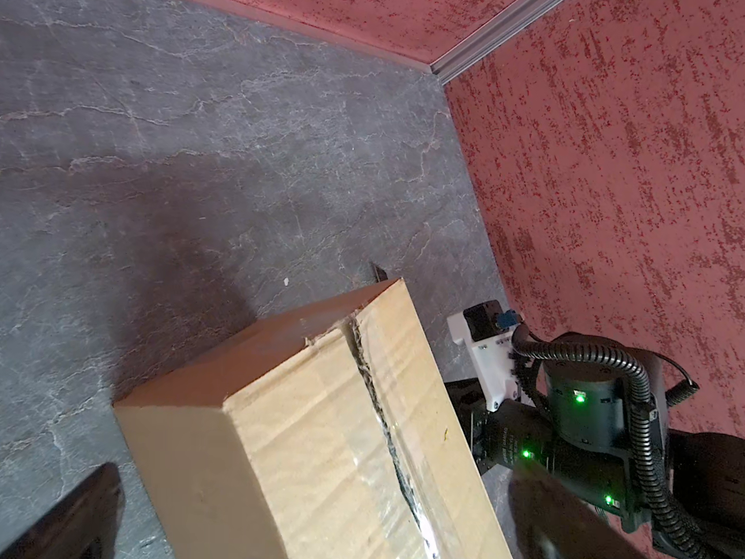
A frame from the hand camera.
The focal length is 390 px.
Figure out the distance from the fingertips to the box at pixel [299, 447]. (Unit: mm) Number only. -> 70
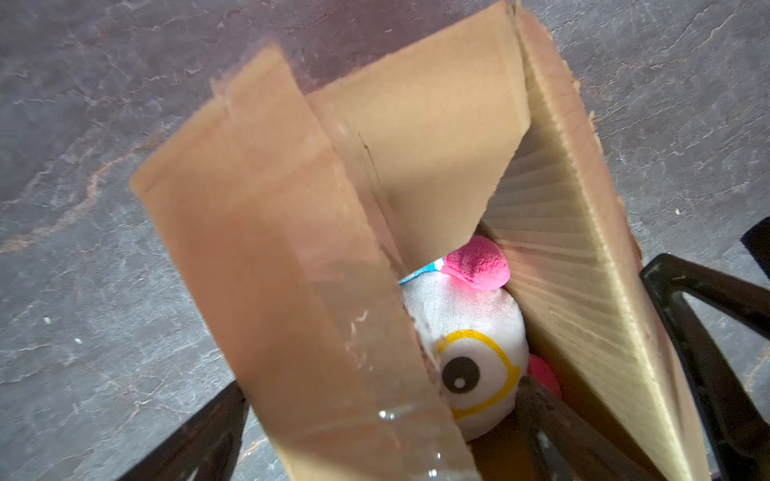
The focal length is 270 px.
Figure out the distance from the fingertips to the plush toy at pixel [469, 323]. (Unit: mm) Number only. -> 80
